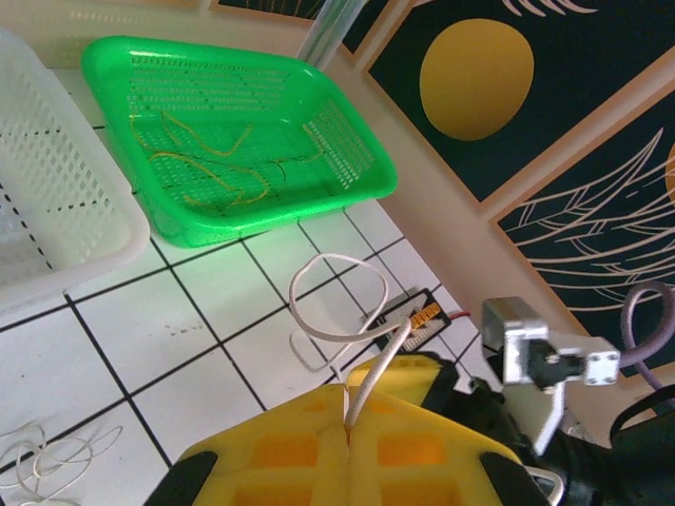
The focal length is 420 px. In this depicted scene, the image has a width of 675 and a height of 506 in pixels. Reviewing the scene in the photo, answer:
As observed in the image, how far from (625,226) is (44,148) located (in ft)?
2.298

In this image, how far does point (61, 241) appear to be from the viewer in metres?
0.386

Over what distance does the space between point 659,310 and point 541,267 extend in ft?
0.532

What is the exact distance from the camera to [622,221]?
1.895ft

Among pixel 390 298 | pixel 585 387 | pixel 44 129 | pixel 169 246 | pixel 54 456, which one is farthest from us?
pixel 585 387

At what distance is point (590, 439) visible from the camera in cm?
68.8

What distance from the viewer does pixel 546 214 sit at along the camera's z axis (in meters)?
0.636

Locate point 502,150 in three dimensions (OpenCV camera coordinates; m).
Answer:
(0.260, -0.164, 0.647)

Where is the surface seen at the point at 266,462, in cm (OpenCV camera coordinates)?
(-1.1, 3.4, 6.7)

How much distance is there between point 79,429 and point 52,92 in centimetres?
28.4

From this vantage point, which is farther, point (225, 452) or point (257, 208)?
point (257, 208)

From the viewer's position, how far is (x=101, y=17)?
48.4cm

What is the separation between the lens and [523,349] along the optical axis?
0.741 ft

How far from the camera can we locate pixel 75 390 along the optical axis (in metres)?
0.340

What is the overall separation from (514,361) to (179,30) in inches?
23.11

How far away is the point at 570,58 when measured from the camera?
0.558 m

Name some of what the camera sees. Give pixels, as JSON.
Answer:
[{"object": "whitish cable", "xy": [332, 306]}]

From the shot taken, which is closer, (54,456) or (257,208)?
(54,456)
